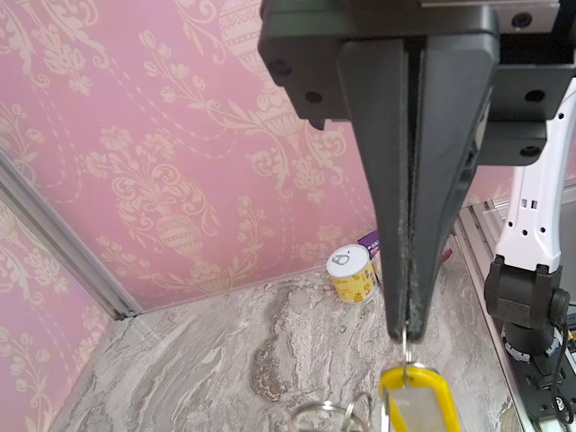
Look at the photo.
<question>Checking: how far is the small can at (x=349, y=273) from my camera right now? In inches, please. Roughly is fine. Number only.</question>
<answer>25</answer>
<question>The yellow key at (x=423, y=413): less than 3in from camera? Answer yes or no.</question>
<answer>no</answer>
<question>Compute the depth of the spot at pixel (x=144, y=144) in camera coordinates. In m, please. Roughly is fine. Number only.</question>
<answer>0.75</answer>
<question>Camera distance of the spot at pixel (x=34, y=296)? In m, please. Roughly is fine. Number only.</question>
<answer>0.80</answer>
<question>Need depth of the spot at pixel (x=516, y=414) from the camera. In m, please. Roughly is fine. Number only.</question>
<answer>0.40</answer>
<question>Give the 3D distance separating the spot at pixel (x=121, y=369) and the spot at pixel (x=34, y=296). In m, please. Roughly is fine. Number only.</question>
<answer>0.19</answer>
